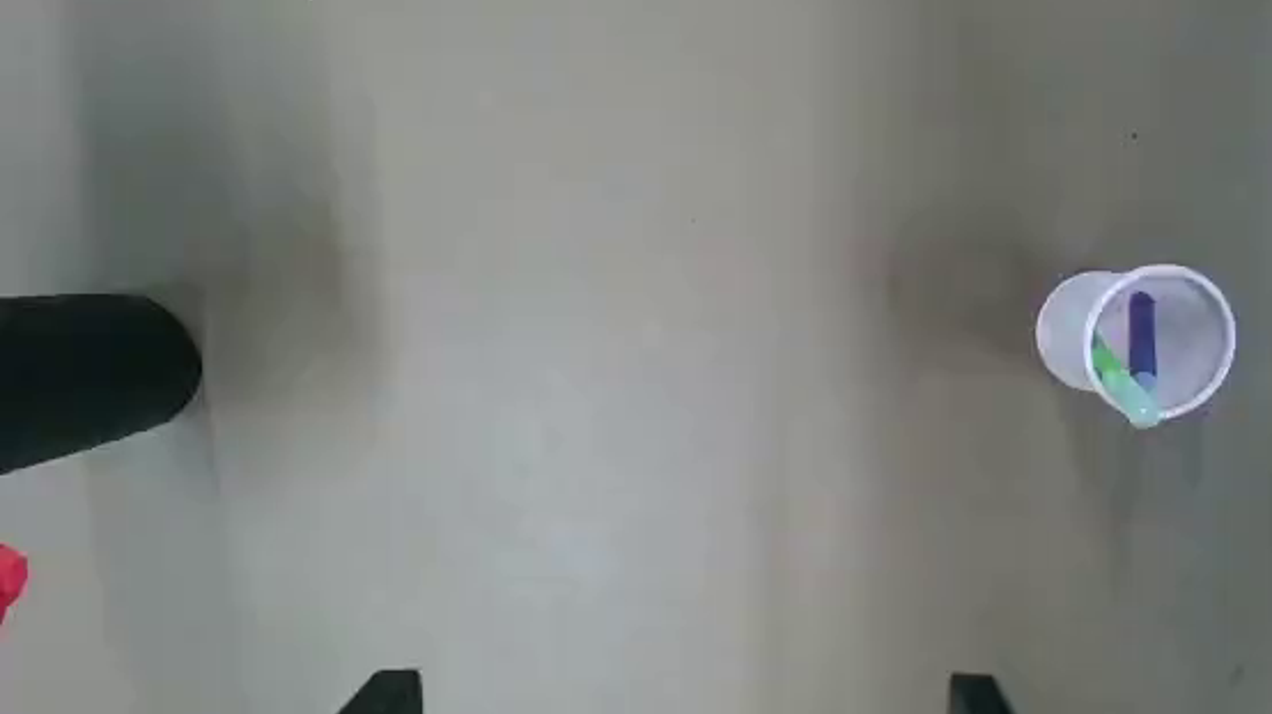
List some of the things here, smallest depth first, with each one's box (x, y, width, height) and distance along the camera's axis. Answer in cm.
red object: [0, 544, 28, 78], 34.6 cm
black cylindrical object: [0, 294, 202, 179], 48.6 cm
green marker: [1091, 335, 71, 94], 52.3 cm
white plastic cup: [1036, 264, 199, 156], 54.6 cm
blue marker: [1127, 292, 30, 98], 58.7 cm

